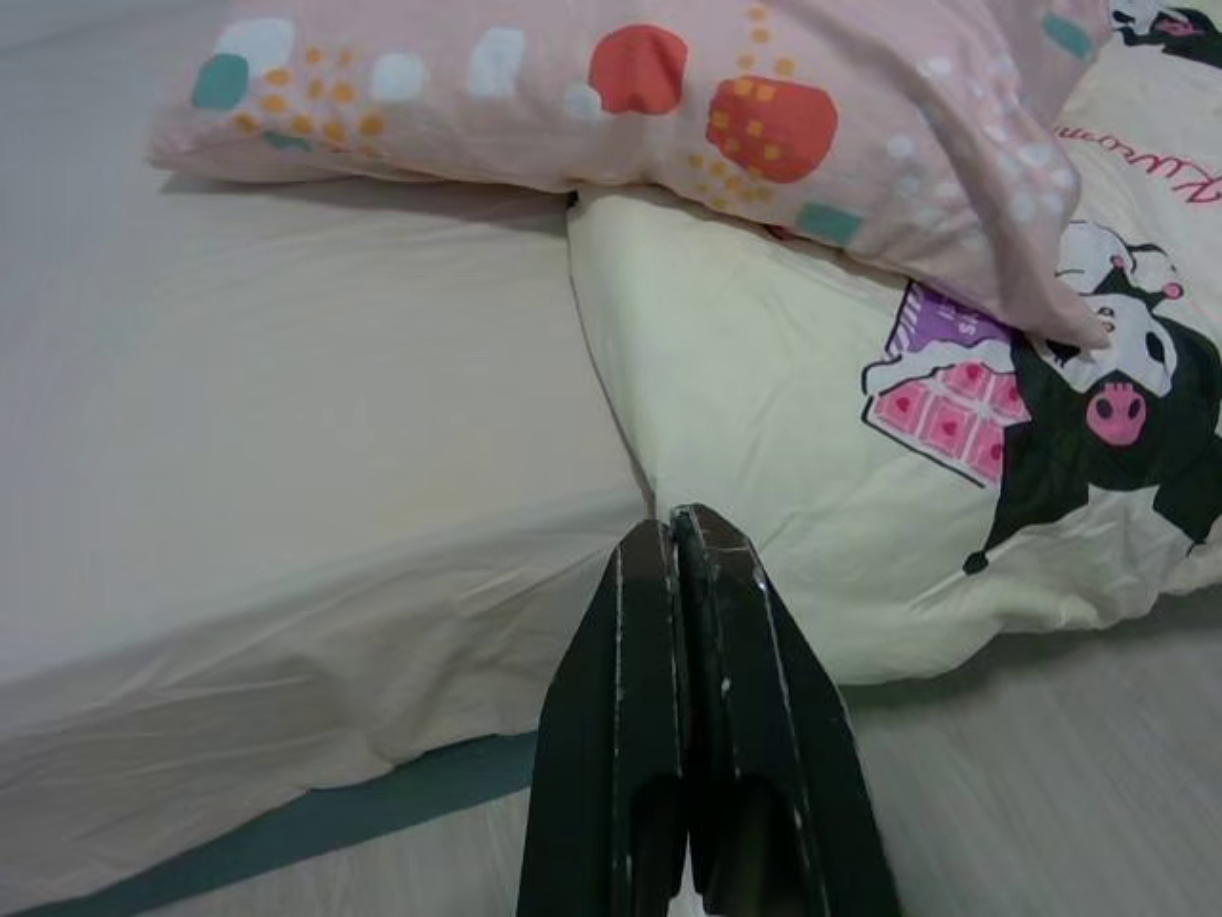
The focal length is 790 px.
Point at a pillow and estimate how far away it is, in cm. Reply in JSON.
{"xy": [875, 128], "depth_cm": 43.8}
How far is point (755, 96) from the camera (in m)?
0.446
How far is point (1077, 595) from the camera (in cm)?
50.7
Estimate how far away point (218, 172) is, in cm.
61.4
